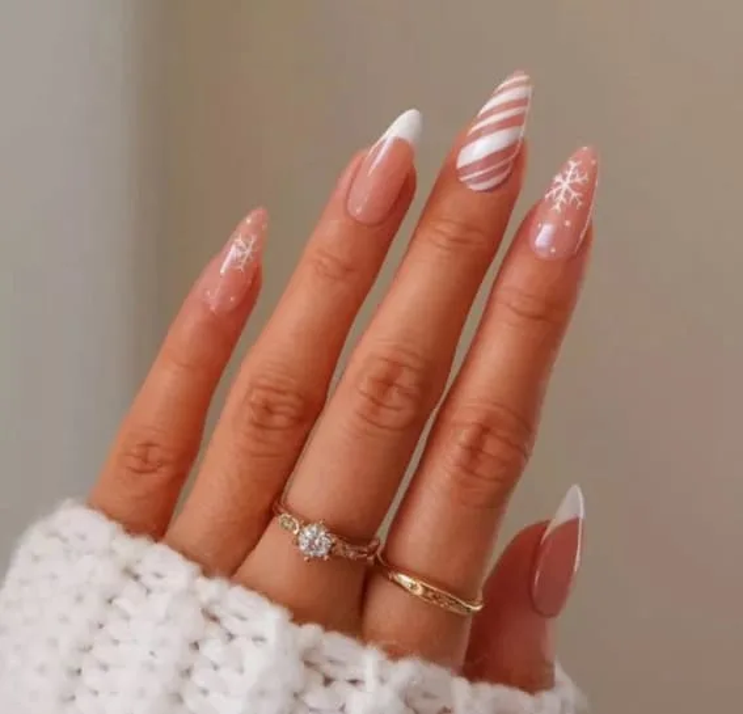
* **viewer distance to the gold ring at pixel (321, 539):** 12.1 inches
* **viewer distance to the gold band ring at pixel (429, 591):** 12.2 inches
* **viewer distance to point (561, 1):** 16.8 inches
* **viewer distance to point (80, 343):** 16.0 inches
